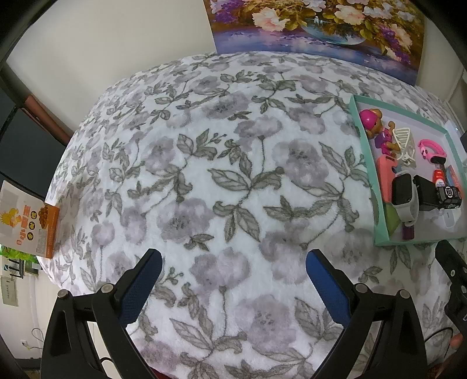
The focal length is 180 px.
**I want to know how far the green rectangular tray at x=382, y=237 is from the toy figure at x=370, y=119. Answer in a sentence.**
The segment joining the green rectangular tray at x=382, y=237 and the toy figure at x=370, y=119 has a length of 0.161 m.

